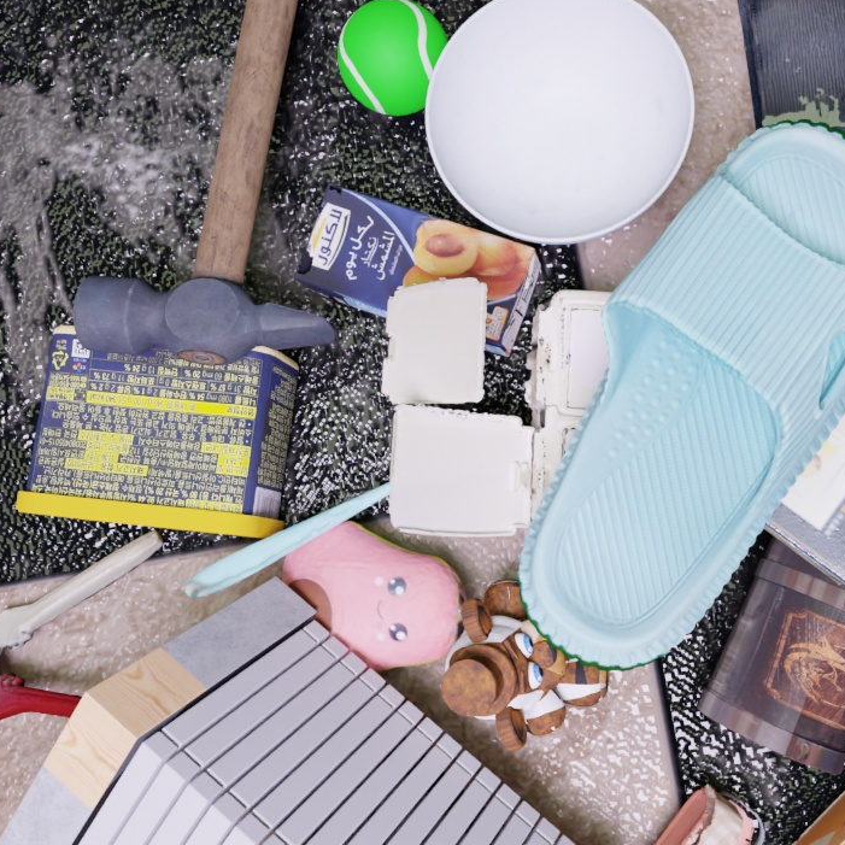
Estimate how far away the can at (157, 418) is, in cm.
62.7
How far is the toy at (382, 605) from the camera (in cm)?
61.6
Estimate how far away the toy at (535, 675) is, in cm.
58.1
